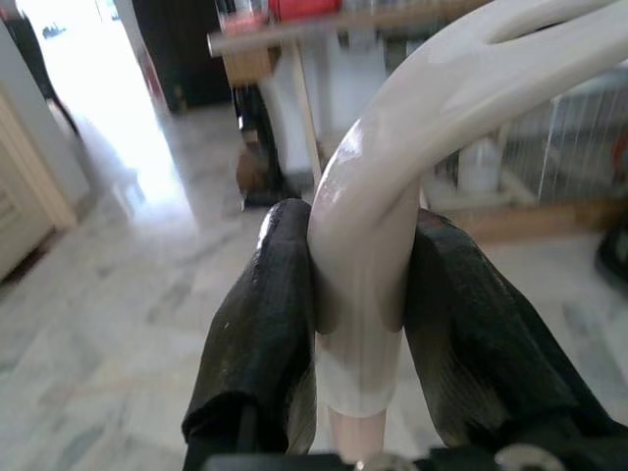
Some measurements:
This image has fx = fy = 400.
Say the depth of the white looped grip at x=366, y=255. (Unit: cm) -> 7.0 centimetres
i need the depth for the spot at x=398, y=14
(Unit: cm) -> 97.9 centimetres
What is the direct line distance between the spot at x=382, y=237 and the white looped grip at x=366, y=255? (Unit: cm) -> 0.4 centimetres
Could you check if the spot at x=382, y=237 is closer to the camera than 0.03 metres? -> no
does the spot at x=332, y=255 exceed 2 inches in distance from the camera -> yes
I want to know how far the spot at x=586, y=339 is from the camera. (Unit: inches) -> 35.0 inches
